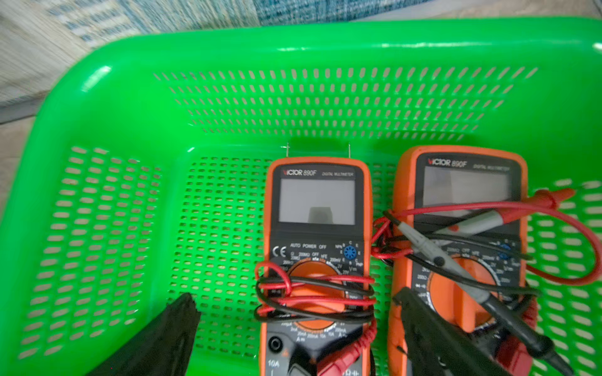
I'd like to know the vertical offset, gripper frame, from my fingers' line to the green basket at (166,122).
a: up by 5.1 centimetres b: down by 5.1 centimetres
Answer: a: up by 5.1 centimetres
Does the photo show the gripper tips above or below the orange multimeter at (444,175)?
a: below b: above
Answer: a: below
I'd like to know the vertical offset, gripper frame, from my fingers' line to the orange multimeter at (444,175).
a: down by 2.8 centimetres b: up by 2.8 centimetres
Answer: b: up by 2.8 centimetres
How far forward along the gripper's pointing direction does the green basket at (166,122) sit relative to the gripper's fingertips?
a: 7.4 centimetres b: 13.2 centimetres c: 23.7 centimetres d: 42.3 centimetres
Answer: b: 13.2 centimetres
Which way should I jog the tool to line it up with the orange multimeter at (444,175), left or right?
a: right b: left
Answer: a: right
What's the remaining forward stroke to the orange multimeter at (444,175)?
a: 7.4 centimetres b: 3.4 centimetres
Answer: a: 7.4 centimetres
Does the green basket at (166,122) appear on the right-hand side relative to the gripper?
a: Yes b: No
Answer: b: No
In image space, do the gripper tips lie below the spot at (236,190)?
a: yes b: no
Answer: a: yes
